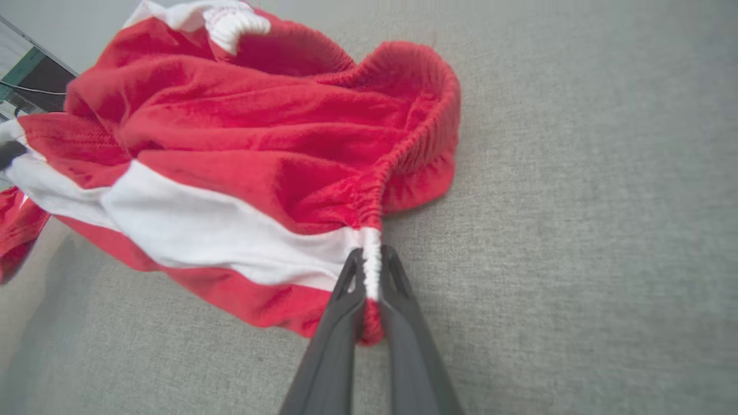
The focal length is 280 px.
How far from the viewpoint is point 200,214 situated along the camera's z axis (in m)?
0.091

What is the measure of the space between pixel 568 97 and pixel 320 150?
99mm

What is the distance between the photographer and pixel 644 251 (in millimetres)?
76

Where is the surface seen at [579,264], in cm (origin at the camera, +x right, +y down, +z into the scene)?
(6.1, 1.7, 8.1)

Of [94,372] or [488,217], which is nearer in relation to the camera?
[488,217]

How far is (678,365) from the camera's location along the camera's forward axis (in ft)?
0.207

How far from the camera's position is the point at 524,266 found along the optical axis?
87 millimetres

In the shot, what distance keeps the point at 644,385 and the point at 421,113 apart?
0.104m

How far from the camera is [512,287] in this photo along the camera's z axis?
8.5cm

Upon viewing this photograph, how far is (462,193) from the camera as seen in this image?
0.349 feet

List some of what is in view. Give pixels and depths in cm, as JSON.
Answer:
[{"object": "gathered waistband", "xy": [426, 127], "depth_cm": 9.7}]

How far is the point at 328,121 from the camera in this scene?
111mm

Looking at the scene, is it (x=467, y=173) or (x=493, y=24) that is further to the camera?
(x=493, y=24)

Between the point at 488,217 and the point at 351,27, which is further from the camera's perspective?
the point at 351,27

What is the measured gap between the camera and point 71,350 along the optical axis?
0.537ft

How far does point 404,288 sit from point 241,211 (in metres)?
0.054

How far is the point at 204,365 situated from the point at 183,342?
0.020 metres

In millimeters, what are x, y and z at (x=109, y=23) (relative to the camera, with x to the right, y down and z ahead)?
(-609, -430, 632)
